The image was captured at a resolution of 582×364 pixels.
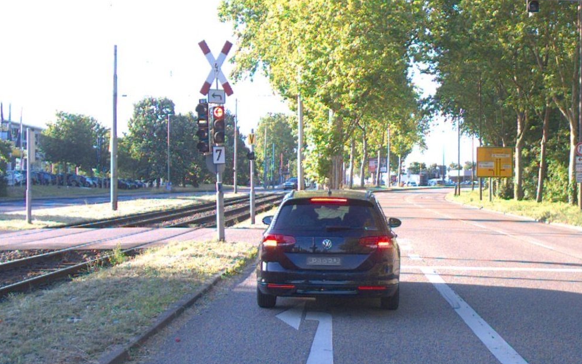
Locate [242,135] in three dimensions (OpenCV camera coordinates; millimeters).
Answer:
(-1723, -1589, 34685)

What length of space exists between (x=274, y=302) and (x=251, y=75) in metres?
58.7

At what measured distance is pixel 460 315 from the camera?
11.6 metres

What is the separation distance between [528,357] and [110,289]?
6301mm

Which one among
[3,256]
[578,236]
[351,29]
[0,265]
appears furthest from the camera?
[351,29]

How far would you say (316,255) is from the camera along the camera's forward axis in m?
11.3

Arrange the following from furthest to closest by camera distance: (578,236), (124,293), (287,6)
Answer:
(287,6) → (578,236) → (124,293)

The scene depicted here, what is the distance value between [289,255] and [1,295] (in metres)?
4.72

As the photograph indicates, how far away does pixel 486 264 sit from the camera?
18852 millimetres

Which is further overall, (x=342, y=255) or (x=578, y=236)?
(x=578, y=236)

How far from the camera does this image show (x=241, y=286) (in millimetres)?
14585

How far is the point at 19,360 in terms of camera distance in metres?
7.60

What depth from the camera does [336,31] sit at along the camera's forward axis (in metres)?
47.9

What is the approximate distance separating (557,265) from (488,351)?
33.9 ft

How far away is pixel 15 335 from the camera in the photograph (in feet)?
29.2

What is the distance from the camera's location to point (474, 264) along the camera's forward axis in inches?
739

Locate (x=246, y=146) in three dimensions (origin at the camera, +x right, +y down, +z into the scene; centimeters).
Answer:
(-156, -120, 3428)

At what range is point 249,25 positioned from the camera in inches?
2328

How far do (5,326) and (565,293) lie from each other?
316 inches

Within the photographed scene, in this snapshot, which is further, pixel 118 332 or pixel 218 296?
pixel 218 296

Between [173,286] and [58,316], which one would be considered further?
[173,286]

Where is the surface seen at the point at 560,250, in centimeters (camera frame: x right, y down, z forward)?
(668, 162, 2327)

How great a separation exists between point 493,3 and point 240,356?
46.3 m
